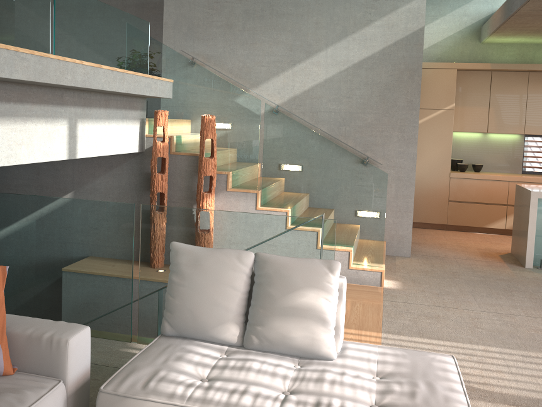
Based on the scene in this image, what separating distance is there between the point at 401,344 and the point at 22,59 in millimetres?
3241

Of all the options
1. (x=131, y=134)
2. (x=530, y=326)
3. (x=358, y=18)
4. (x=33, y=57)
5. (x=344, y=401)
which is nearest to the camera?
(x=344, y=401)

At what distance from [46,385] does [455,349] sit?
9.34 ft

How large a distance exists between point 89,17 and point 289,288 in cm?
295

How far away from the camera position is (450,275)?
6.13m

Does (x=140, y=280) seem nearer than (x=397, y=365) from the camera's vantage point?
No

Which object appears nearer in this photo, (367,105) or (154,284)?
(154,284)

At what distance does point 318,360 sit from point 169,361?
0.75 m

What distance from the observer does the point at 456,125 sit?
8709 mm

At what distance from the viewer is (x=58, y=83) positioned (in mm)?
3763

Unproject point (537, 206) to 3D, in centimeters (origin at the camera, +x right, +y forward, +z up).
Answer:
(305, 650, -3)

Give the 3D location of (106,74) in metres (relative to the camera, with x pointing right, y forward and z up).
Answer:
(-1.33, 4.38, 1.04)

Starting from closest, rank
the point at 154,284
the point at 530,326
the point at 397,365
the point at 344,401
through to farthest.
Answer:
the point at 344,401 → the point at 397,365 → the point at 154,284 → the point at 530,326

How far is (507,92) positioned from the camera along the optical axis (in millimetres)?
8488

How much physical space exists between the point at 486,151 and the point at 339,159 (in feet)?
14.6

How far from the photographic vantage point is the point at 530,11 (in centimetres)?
630

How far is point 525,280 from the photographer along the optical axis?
6.10m

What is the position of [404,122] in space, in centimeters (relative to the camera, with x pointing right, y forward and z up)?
(160, 668, 97)

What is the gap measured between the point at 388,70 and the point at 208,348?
4.69 meters

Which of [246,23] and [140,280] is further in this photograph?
[246,23]

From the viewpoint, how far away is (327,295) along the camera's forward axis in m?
2.88

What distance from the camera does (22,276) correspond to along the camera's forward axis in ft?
13.3

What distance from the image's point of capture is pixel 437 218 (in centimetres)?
874
